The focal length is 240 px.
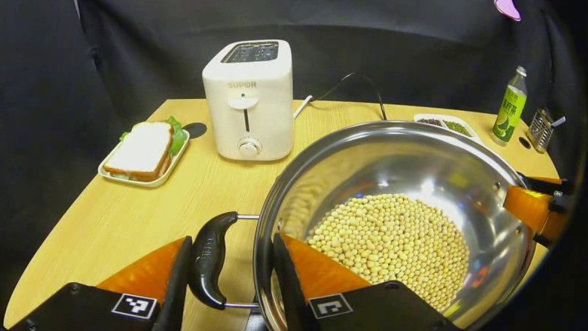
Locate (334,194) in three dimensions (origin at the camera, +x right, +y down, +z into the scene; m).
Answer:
(0.043, 0.034, 0.241)

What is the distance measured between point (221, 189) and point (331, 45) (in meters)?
0.478

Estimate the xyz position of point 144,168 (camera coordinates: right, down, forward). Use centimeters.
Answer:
(-19.5, 0.9, 27.0)

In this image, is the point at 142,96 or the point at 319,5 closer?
the point at 319,5

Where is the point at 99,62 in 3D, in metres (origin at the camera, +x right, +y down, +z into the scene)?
(-0.508, -0.308, 0.419)

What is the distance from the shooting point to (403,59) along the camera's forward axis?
1.798ft

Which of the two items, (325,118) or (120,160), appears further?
(325,118)

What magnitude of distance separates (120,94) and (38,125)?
0.266 m

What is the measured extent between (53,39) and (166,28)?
324 millimetres

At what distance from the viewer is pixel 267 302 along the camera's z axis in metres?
0.108

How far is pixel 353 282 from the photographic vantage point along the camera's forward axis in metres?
0.093

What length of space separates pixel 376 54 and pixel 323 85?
17.9 cm

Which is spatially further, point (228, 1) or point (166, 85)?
point (166, 85)

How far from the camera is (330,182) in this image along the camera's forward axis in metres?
0.233

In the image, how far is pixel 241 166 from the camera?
35.0cm

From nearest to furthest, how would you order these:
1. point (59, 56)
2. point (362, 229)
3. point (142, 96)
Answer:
point (362, 229) → point (59, 56) → point (142, 96)

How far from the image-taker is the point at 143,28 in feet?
1.353

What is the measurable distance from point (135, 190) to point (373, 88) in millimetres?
625

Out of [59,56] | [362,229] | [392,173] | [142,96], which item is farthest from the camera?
[142,96]

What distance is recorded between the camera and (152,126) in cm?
33.2

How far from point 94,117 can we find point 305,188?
2.027 ft

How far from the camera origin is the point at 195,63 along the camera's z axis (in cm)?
51.5

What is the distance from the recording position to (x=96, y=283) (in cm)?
16.6
